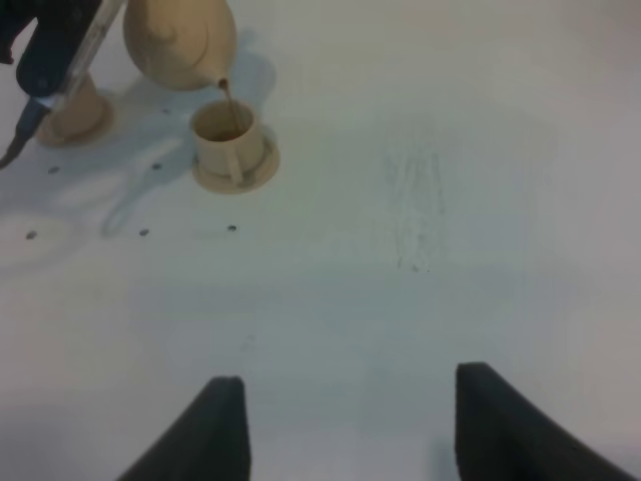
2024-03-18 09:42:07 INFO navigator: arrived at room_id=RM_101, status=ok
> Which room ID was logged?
The logged room ID is RM_101.
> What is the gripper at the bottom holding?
Nothing
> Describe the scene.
A tan pot is tipped over a matching cup on a saucer, pouring a brown liquid into it. Another tan cup and saucer sit partly hidden at the left, and a few dark spots dot the pale surface. Two dark gripper fingers show at the bottom edge, with part of another dark device at the upper left.
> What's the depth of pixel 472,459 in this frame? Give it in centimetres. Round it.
About 11 cm from the camera.
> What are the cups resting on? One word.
Table
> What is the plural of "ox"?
Oxen
